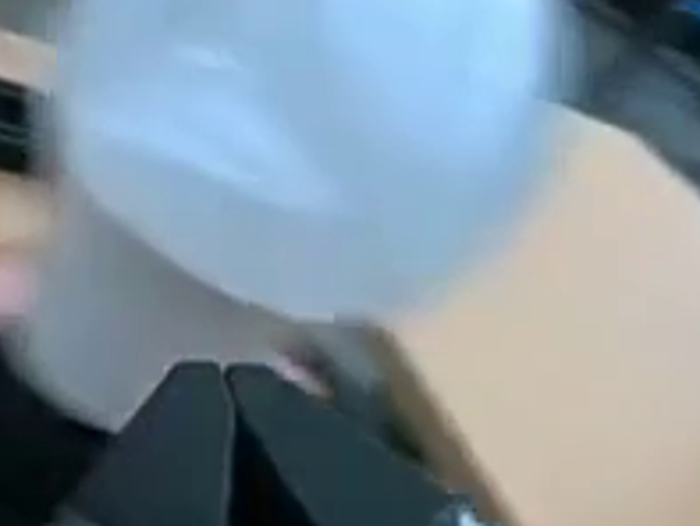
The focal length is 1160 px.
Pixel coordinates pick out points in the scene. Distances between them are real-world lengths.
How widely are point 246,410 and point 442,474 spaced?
0.561 m

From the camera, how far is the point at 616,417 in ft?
2.584

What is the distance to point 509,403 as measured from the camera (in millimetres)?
712

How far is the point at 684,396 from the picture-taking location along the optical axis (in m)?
0.885

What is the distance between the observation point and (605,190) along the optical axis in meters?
1.219

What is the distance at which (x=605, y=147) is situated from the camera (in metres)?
1.356

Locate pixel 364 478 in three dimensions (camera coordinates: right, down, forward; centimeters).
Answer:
(0.1, 1.5, 8.1)

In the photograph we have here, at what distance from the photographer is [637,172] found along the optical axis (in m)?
1.345

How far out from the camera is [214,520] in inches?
2.87

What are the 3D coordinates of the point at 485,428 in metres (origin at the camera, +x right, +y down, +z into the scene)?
(0.070, 0.090, 0.670)

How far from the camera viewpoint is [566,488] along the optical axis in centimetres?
67.1

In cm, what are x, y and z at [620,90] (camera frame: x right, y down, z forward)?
(80.8, -54.0, 377.7)

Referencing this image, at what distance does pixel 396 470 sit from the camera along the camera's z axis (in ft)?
0.273
